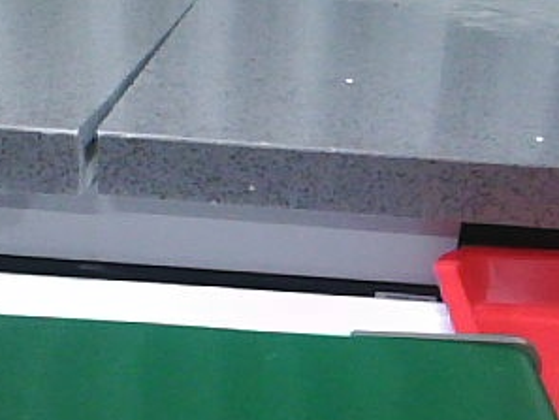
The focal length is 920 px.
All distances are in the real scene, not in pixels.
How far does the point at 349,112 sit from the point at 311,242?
9.4 cm

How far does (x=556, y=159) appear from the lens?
0.539 metres

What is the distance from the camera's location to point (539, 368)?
371 mm

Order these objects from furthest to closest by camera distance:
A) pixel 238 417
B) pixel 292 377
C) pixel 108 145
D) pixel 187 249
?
pixel 187 249, pixel 108 145, pixel 292 377, pixel 238 417

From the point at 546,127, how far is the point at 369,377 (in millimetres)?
307

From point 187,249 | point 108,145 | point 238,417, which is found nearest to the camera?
point 238,417

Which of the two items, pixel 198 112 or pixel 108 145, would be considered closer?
pixel 108 145

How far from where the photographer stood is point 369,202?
0.536 m

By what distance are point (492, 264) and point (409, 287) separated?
0.173ft

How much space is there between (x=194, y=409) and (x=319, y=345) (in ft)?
0.218

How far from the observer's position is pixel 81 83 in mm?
621

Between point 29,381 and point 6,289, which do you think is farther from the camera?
point 6,289

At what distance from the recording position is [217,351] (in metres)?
0.363

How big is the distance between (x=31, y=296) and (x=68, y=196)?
63mm

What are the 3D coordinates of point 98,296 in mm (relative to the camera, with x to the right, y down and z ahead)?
(-107, 51, 545)

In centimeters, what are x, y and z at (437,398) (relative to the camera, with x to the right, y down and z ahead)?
(5.9, 7.0, 34.2)

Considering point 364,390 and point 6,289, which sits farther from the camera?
point 6,289

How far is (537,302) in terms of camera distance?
22.08 inches

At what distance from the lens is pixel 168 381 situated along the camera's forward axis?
0.341 metres

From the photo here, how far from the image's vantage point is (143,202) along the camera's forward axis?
21.68 inches

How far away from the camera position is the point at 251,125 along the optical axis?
0.562 m

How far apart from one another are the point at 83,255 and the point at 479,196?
0.242 meters

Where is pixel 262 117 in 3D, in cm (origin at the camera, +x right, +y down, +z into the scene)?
(-1.0, -5.6, 57.6)
